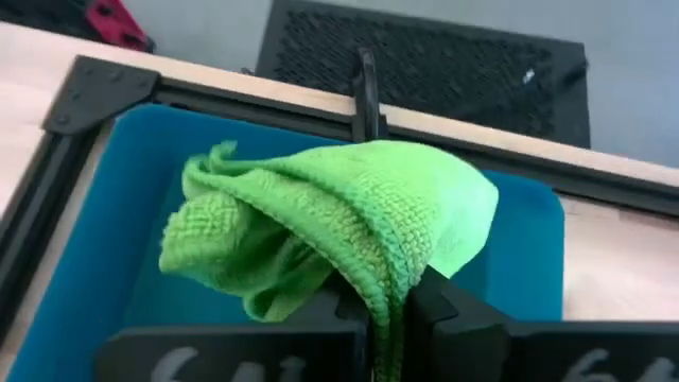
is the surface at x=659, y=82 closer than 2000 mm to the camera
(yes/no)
yes
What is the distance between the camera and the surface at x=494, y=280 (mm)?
Around 239 mm.
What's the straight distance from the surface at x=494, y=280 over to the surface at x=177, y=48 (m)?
1.378 m
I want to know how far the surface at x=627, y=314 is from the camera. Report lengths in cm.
24.3 cm.
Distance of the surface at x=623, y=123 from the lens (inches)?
It's about 44.6 in away.
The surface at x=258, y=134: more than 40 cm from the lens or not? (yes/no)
no
